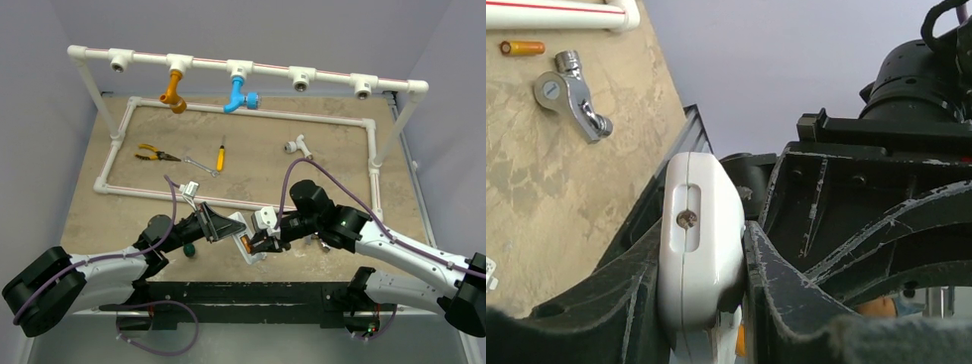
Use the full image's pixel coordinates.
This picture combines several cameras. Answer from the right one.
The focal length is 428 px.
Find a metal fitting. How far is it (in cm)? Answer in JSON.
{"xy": [572, 100], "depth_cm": 33.8}
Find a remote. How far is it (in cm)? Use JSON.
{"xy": [701, 253], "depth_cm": 9.8}
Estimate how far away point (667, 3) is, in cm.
69.8
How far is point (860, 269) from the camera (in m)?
0.189
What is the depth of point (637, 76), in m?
0.551
